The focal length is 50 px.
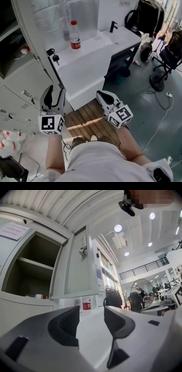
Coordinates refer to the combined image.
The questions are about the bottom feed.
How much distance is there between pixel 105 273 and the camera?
2.994 m

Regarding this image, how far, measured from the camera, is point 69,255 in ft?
0.733

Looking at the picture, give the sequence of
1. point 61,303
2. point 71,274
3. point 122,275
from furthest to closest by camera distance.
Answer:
point 122,275 → point 61,303 → point 71,274

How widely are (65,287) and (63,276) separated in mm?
55

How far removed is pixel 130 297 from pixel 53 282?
251.3 cm

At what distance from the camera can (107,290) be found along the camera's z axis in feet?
5.803

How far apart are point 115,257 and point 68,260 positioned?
592.4 cm

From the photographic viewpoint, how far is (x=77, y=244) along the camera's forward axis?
0.764ft

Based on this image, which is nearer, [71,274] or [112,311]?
[112,311]

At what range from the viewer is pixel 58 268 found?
0.918 feet

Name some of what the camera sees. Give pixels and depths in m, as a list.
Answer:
- door (80, 268): 0.170 m

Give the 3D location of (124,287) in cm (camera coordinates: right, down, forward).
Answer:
(366.9, 77.3, 534.7)

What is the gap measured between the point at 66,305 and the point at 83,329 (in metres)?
0.195

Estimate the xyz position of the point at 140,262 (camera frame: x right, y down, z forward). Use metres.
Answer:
(5.201, -1.938, 4.303)

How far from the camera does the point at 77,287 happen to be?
154 millimetres

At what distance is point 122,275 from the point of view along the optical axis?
578.0cm

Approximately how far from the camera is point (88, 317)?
0.305 m

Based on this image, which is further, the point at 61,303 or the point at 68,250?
the point at 61,303
